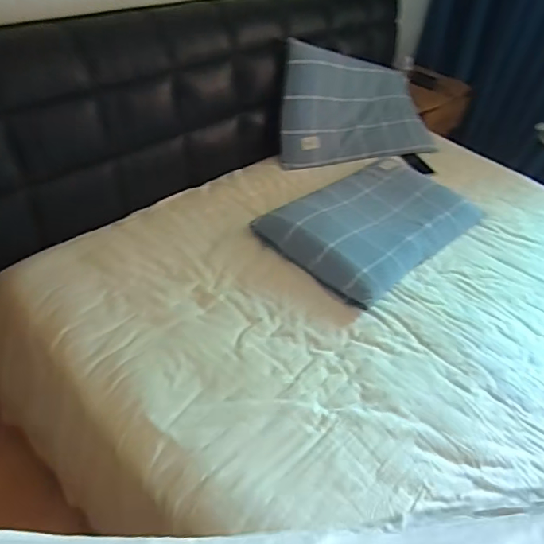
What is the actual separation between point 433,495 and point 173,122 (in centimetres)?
115.3

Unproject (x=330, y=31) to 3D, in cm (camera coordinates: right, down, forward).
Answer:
(21.1, -87.0, 174.0)

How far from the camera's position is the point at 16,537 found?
0.297 m

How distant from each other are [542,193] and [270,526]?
1.424 m

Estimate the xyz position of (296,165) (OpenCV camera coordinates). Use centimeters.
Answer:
(8.5, -37.2, 168.5)

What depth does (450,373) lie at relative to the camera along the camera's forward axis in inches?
43.40

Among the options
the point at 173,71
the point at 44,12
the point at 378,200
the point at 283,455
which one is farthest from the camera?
the point at 378,200

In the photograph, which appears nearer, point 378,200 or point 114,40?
point 114,40

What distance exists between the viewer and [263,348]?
1101mm

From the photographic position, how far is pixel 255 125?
1607 millimetres

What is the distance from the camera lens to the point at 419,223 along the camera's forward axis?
4.726 ft

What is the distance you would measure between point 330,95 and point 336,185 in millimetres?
350

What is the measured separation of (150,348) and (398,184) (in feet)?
3.109

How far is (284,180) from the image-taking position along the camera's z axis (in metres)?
1.577

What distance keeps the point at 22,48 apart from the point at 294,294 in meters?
0.843

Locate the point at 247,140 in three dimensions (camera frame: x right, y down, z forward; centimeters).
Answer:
(-8.1, -44.0, 160.8)

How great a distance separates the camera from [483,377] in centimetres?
111.9

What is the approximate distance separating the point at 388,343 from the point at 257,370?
0.335m

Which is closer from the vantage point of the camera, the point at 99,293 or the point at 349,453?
the point at 349,453

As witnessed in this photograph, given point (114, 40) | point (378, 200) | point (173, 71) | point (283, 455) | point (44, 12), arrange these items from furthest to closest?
point (378, 200), point (173, 71), point (114, 40), point (44, 12), point (283, 455)

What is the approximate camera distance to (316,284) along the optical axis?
129.3cm

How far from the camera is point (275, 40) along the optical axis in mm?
1595

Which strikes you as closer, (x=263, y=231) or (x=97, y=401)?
(x=97, y=401)
